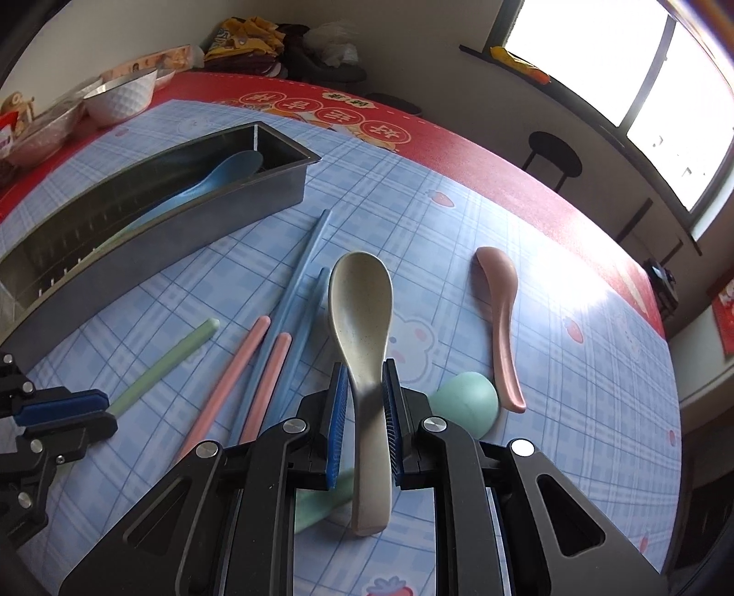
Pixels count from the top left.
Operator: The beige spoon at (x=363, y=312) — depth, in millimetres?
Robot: 144
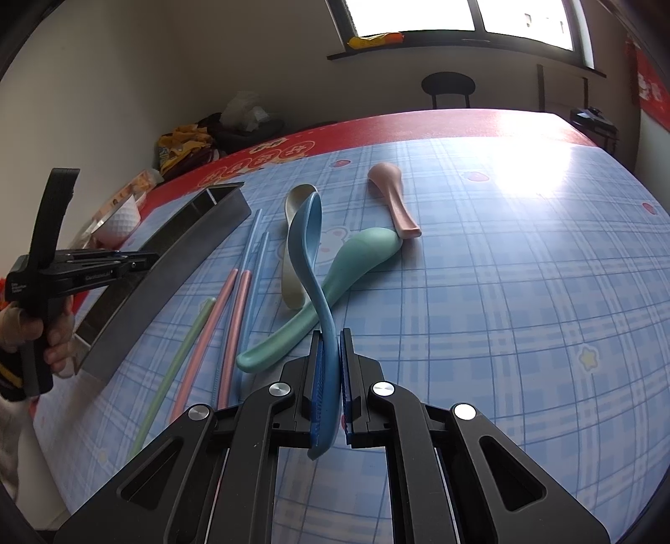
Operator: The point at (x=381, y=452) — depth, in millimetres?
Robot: 101
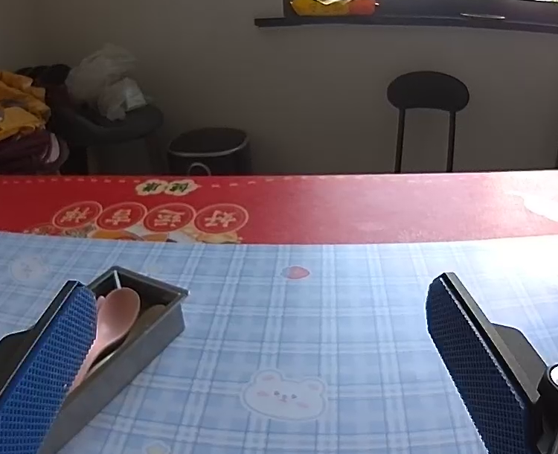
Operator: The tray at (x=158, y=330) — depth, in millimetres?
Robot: 380
